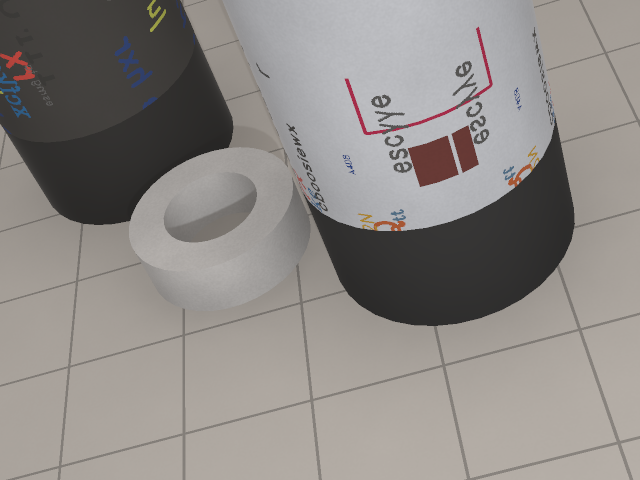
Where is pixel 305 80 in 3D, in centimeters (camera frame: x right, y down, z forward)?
(-0.4, -3.9, 28.1)

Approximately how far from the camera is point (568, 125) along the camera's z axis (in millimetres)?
381

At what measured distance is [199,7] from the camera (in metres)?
0.503

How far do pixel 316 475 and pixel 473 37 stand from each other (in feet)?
0.404

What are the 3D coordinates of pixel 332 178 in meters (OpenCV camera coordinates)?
(0.003, -0.016, 0.306)

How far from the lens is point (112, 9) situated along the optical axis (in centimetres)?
36.5

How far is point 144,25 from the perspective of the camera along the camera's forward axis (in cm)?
37.6

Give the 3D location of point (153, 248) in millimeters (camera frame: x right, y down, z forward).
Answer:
(-53, 3, 369)

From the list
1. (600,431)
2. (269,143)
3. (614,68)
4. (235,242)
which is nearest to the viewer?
(600,431)

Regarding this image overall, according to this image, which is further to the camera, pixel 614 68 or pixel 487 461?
pixel 614 68

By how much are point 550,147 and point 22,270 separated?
0.641ft

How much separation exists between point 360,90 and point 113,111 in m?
0.130

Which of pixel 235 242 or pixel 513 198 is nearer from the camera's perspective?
pixel 513 198

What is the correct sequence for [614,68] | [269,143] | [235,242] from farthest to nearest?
[269,143]
[614,68]
[235,242]

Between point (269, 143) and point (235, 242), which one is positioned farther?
point (269, 143)

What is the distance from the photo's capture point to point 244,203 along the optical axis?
15.52 inches

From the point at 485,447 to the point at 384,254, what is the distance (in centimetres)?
5.9

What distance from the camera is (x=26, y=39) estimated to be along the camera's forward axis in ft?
1.179

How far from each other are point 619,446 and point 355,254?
8.8 cm

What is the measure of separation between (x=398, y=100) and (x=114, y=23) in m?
0.126

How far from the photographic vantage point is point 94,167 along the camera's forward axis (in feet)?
1.299

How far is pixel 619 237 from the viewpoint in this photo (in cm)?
34.0

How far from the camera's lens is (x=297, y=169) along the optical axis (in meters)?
0.320
